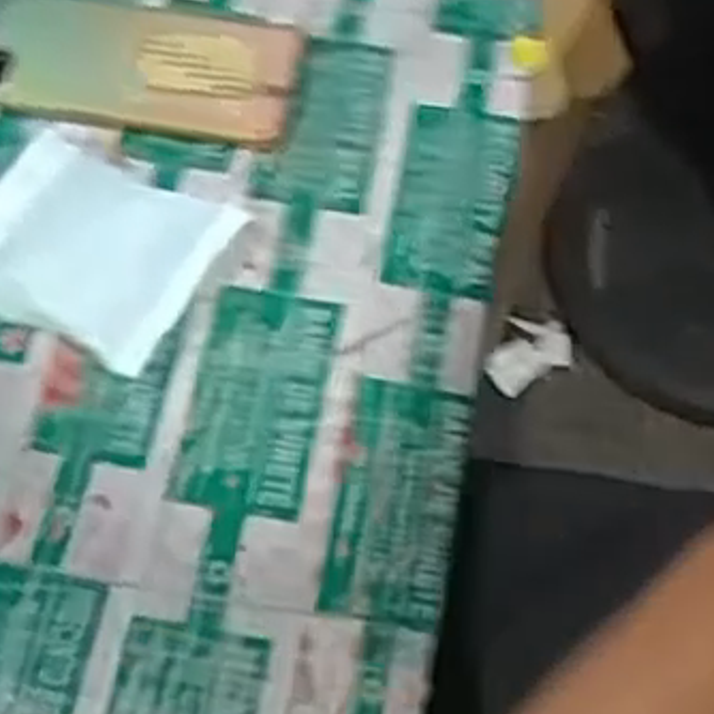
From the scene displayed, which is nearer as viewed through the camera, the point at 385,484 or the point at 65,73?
the point at 385,484

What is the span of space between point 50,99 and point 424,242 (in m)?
0.191

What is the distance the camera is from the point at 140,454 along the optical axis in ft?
1.808

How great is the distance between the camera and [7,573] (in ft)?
1.702

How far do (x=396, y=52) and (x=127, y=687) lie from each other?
0.347 meters

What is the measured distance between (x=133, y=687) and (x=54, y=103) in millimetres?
291

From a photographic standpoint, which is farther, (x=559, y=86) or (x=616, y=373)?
(x=616, y=373)

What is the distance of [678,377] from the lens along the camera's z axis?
1.432m

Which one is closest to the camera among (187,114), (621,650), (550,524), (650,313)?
(621,650)

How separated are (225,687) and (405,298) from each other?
0.635 feet

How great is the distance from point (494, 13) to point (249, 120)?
0.146 metres

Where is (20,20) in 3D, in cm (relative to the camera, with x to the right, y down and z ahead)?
(-16.4, -16.4, 67.0)

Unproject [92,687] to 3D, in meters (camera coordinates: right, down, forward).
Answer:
(-0.098, 0.122, 0.495)

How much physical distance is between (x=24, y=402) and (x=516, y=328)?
0.925 meters

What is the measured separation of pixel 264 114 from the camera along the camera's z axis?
0.649 m

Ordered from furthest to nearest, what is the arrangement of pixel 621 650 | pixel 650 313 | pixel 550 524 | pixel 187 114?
1. pixel 650 313
2. pixel 187 114
3. pixel 550 524
4. pixel 621 650

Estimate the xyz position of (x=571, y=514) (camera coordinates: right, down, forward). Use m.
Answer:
(0.089, 0.065, 0.561)

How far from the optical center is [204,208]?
61.8 cm

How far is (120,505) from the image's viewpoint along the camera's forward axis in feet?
1.768

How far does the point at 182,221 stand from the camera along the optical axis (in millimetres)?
613

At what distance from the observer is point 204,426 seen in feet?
1.839

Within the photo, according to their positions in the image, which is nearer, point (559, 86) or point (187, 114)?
point (187, 114)

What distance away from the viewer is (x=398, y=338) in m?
0.591
